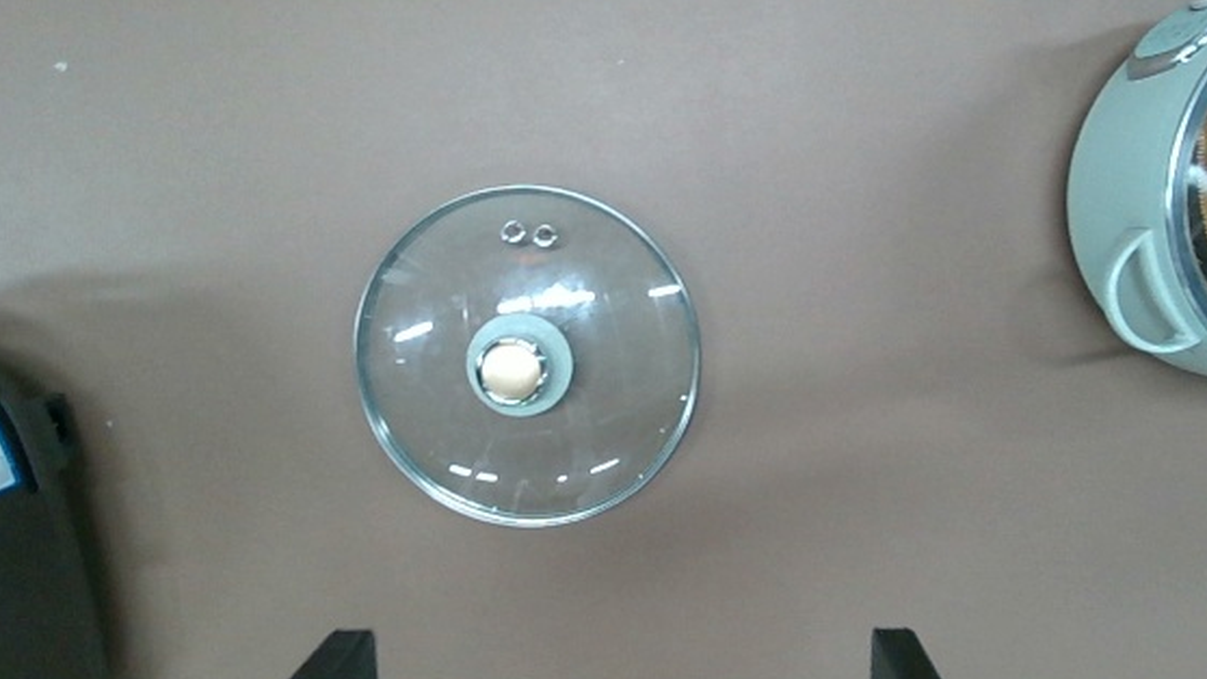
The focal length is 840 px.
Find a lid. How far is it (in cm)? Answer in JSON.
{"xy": [531, 349], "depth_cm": 54.5}
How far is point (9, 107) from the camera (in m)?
0.558
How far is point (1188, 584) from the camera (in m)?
0.613
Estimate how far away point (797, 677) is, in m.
0.619
